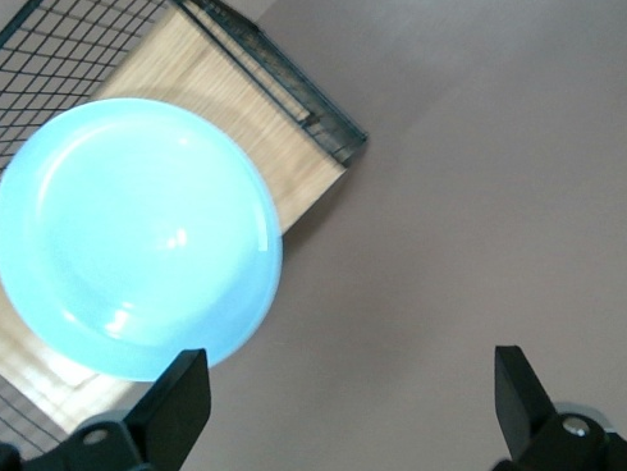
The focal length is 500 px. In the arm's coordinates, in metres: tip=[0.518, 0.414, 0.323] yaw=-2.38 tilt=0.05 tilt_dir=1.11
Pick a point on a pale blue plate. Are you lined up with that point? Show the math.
Pale blue plate: at (138, 237)
Where the gripper would land: (385, 192)
Error right in the image: about -0.158 m
Error up in the image: about -0.002 m
Image right, in the arm's axes = (cos(yaw), sin(yaw)) = (cos(-2.38), sin(-2.38)) = (-0.724, -0.690)
Image up, in the arm's axes = (-sin(yaw), cos(yaw)) = (0.690, -0.724)
Move = error right * image right + error up * image up = -0.158 * (-0.724, -0.690) + (-0.002) * (0.690, -0.724) = (0.113, 0.110) m
New position = tip + move = (0.518, 0.414) + (0.113, 0.110) = (0.631, 0.524) m
Length of the move = sqrt(0.113^2 + 0.110^2) = 0.158 m
Lined up (within 0.02 m)? 0.158 >= 0.02, so no
